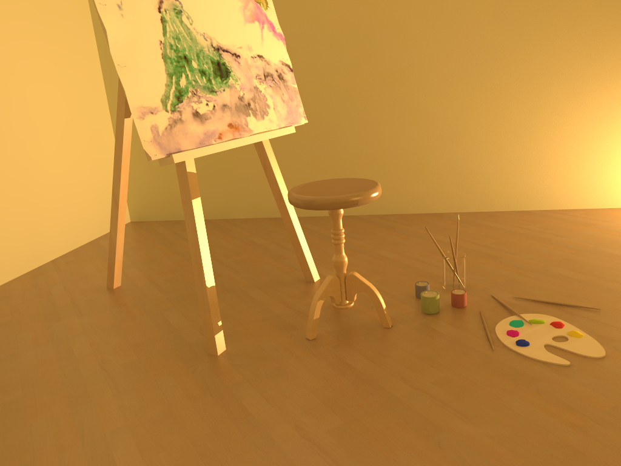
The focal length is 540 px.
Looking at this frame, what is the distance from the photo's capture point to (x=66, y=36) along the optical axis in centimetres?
354

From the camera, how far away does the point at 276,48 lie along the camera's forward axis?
2467 millimetres

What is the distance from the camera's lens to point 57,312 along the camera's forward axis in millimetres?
2527

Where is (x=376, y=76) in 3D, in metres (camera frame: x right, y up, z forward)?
(0.42, 1.00, 3.44)

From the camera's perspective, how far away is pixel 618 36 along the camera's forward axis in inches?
120

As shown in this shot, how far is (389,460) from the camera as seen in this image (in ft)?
4.46

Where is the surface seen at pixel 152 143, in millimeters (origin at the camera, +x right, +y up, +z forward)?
(-514, 291, 1751)

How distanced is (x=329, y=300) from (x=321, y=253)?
2.20ft

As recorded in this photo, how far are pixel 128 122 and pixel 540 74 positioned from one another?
2.37 m

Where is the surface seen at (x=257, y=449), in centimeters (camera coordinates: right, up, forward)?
(-14, -58, 145)

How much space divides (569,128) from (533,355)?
2.00 m

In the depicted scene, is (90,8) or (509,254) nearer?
(509,254)

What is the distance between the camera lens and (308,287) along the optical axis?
8.31ft

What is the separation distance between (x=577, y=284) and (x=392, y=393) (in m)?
1.13

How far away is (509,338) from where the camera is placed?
1.88m

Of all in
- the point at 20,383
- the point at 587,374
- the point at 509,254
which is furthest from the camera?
the point at 509,254

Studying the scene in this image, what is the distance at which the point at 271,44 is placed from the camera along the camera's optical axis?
95.8 inches

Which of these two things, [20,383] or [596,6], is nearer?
[20,383]

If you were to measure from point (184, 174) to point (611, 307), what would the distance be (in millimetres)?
1678

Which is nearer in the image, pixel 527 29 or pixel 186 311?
pixel 186 311

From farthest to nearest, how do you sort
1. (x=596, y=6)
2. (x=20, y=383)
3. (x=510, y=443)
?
(x=596, y=6) → (x=20, y=383) → (x=510, y=443)

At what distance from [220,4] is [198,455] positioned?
66.2 inches

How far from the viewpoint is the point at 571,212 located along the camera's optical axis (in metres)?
3.32
